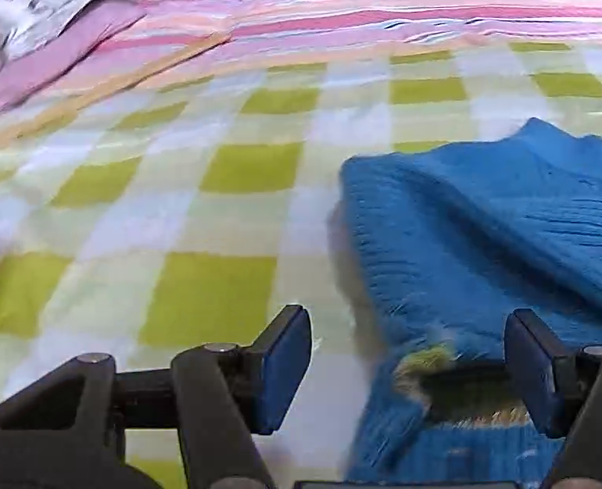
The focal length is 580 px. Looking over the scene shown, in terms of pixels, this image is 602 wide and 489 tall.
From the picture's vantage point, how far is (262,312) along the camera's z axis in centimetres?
25.2

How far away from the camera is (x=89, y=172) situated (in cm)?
38.9

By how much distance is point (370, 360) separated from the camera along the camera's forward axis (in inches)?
8.80

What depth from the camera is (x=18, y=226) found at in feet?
1.09

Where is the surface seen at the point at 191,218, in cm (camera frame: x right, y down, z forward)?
(-6.0, -1.3, 31.4)

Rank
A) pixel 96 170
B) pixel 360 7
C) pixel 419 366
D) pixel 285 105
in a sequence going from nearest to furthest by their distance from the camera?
pixel 419 366 < pixel 96 170 < pixel 285 105 < pixel 360 7

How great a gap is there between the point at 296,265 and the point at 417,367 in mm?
102

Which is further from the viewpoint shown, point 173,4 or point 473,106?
point 173,4

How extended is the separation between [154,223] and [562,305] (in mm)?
212

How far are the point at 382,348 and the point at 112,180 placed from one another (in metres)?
0.23

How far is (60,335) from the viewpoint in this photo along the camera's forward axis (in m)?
0.25

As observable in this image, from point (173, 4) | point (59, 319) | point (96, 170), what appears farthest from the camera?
point (173, 4)

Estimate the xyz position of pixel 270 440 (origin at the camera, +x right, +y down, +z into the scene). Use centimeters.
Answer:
(-1.2, 7.0, 20.0)

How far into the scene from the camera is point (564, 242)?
227 mm

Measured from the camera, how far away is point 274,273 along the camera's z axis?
0.27 m

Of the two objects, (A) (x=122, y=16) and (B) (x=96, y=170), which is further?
(A) (x=122, y=16)

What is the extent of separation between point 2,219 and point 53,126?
0.553 feet

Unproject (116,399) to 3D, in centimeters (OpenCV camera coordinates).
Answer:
(-3.1, 2.6, 9.2)

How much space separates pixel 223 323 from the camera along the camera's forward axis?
249 mm

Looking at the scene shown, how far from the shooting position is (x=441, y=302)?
213mm

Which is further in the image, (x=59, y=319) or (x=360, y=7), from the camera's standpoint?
(x=360, y=7)

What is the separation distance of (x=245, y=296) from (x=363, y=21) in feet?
1.58

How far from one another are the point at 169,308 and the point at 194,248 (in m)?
0.04
